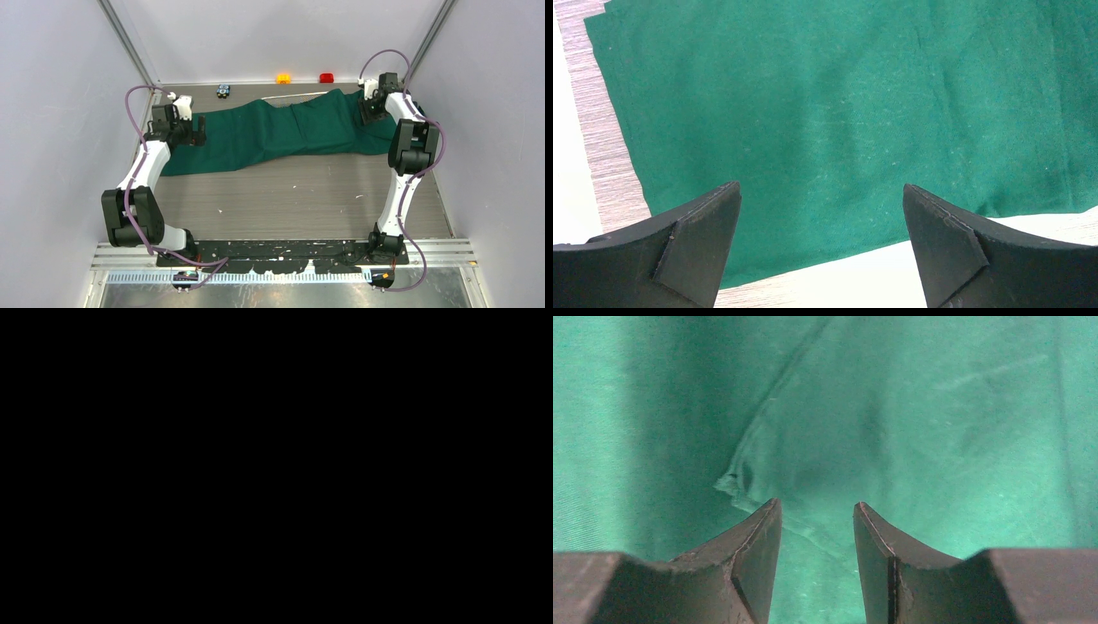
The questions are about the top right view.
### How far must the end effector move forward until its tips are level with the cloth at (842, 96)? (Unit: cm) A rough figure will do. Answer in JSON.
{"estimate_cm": 13}

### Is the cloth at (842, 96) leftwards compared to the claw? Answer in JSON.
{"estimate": false}

